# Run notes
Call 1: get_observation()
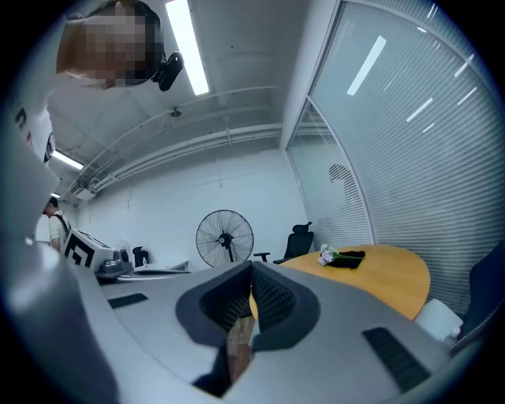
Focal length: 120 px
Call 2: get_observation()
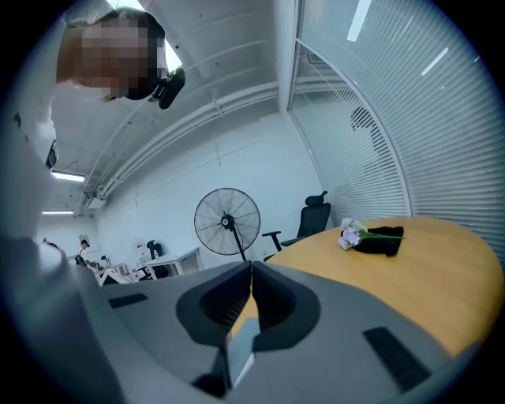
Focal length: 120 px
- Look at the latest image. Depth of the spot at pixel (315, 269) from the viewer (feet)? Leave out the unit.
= 1.4
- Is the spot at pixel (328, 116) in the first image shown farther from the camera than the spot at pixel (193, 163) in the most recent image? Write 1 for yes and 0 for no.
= 0
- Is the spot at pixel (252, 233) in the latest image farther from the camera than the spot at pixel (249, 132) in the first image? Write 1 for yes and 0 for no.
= 0
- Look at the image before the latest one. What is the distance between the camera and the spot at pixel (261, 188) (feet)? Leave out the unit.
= 7.3
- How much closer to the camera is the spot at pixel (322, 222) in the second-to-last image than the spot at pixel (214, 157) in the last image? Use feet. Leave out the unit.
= 1.8
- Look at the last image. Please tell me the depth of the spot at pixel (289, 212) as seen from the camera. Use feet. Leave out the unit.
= 5.8
